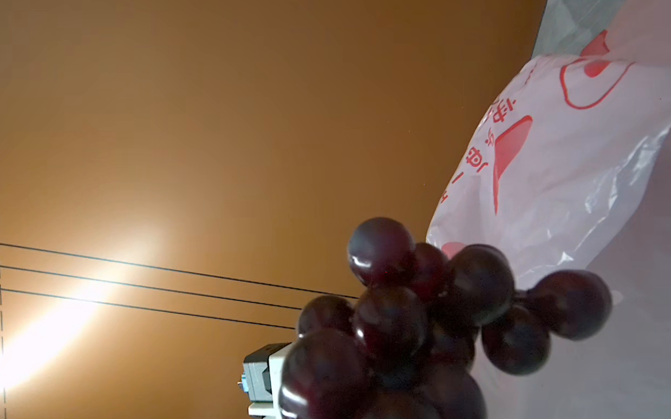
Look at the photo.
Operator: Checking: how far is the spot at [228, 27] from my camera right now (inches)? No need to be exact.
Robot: Approximately 22 inches.
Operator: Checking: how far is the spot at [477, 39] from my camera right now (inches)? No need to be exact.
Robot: Approximately 23 inches.
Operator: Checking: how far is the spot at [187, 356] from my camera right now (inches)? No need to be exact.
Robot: Approximately 26 inches.
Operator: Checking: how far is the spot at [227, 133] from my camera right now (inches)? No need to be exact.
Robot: Approximately 23 inches.
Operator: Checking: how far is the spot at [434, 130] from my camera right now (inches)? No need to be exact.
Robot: Approximately 24 inches.
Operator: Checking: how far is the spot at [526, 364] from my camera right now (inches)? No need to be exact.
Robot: Approximately 4 inches.
